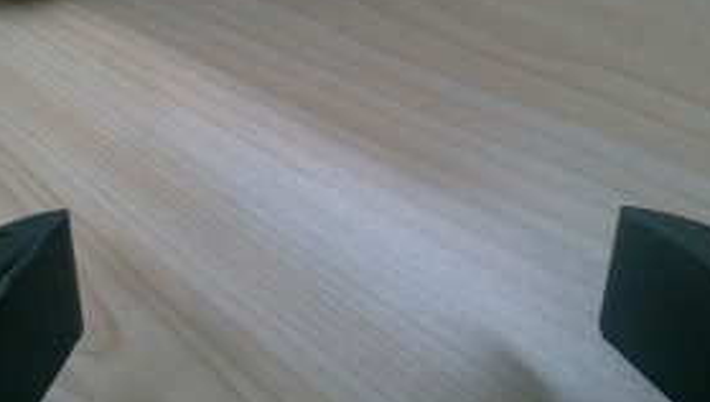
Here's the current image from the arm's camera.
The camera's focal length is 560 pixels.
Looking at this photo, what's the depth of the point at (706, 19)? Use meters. Roughly 0.219 meters from the viewpoint.
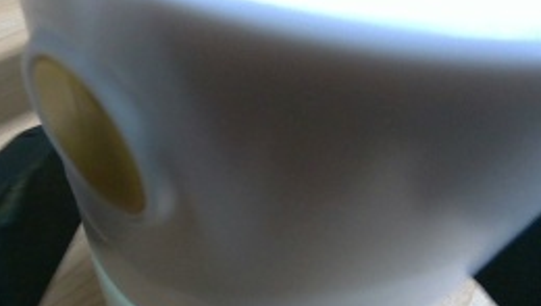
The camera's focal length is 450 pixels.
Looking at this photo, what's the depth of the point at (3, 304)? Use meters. Roughly 0.066 meters from the viewpoint.
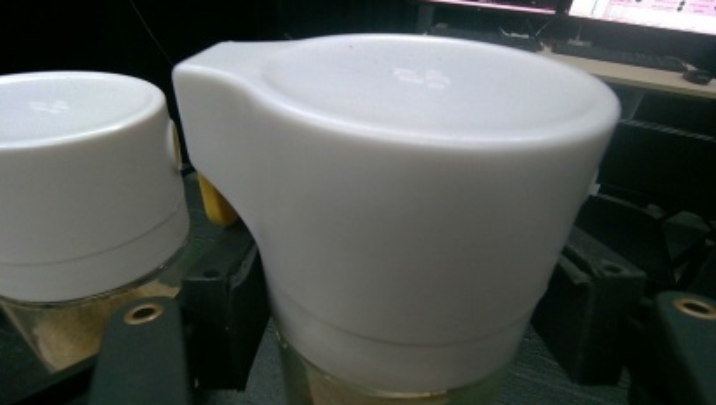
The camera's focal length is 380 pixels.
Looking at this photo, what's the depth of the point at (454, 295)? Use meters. Roughly 0.061 meters from the viewpoint.
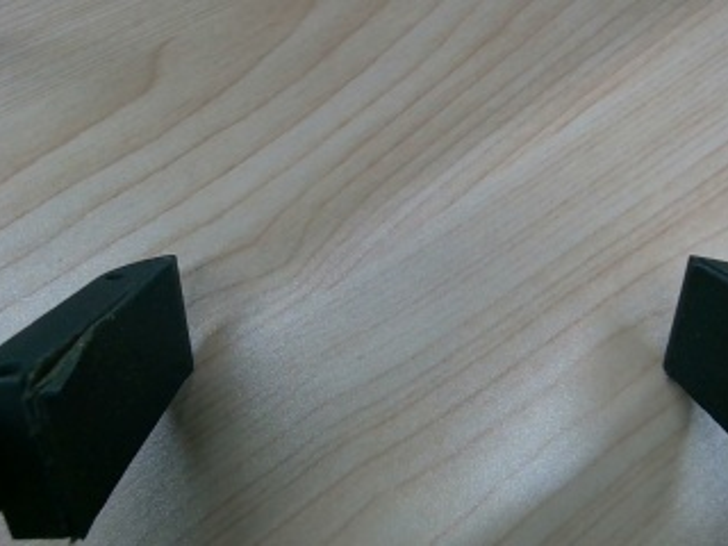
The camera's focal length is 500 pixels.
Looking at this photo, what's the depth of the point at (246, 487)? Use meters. Roughly 0.109 meters from the viewpoint.
